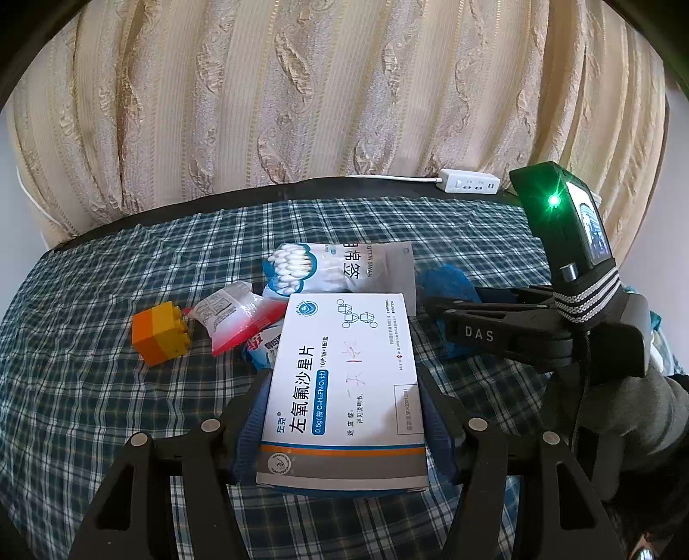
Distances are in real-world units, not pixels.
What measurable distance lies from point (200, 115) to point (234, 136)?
73 millimetres

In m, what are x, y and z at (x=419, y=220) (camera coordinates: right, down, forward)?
(0.107, -0.121, 0.370)

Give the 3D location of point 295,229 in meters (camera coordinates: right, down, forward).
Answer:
(-0.065, -0.091, 0.320)

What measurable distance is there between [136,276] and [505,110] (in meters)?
0.72

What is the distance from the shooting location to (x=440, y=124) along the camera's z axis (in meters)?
0.41

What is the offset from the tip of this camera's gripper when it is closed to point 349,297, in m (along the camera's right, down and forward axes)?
(0.001, -0.038, 0.012)

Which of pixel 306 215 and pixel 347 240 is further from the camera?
pixel 306 215

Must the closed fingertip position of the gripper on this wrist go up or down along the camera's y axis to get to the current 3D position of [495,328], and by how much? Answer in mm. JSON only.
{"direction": "up", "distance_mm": 21}

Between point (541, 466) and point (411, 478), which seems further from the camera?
point (411, 478)

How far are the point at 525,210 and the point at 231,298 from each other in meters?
0.20

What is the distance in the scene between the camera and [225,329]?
0.17m

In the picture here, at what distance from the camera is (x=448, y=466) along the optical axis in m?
0.07

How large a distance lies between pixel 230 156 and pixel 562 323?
47.6 cm

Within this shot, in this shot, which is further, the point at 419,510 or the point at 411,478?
the point at 419,510

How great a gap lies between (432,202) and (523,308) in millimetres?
352

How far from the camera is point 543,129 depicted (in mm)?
420

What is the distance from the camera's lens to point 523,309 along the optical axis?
5.24 inches

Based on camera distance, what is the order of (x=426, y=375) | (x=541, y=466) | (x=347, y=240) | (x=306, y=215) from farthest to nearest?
(x=306, y=215) > (x=347, y=240) > (x=426, y=375) > (x=541, y=466)

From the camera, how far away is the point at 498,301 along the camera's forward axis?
0.20 meters

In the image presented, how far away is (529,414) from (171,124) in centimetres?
56.4

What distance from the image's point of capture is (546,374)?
0.610 feet

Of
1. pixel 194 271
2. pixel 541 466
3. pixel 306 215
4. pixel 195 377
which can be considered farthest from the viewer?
pixel 306 215

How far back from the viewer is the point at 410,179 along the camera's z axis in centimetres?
48.0

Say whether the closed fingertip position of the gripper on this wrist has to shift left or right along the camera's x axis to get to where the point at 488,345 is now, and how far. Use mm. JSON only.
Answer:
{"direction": "right", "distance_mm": 77}

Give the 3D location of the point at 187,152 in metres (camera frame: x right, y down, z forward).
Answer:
(-0.256, -0.241, 0.321)

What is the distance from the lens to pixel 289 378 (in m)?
0.11

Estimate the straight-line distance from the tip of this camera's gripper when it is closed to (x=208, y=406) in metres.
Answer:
0.10
